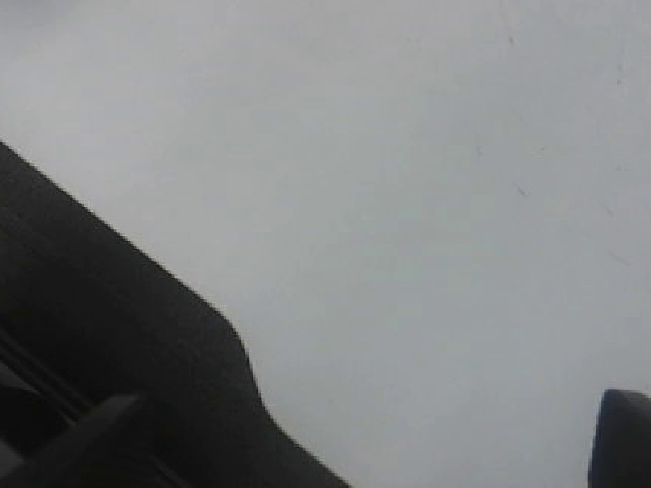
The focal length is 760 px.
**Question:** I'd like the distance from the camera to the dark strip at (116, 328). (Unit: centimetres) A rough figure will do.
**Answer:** It's roughly 110 cm from the lens.

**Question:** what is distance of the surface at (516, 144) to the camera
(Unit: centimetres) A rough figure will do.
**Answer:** Roughly 38 cm.

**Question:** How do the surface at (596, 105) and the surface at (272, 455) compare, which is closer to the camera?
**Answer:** Should be the surface at (596, 105).

